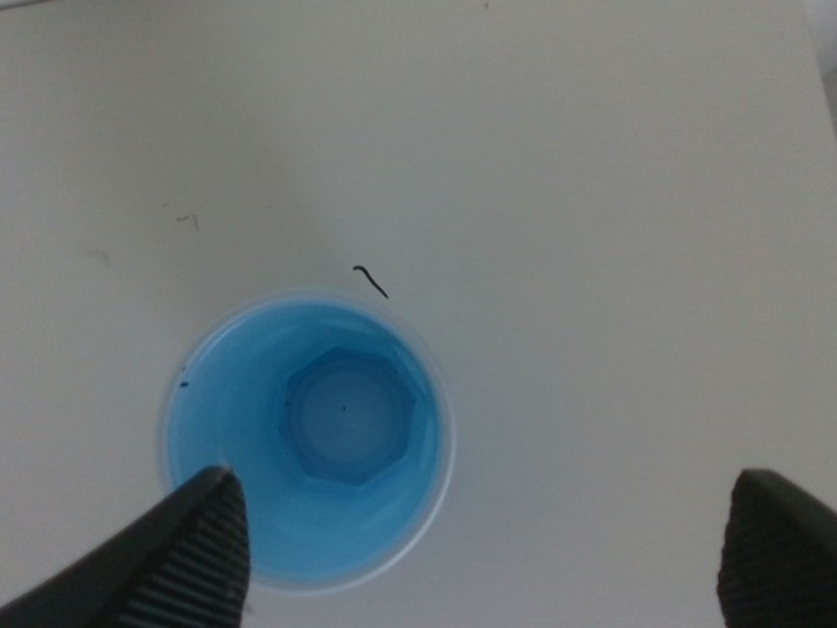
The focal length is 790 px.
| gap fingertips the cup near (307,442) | 7 in |
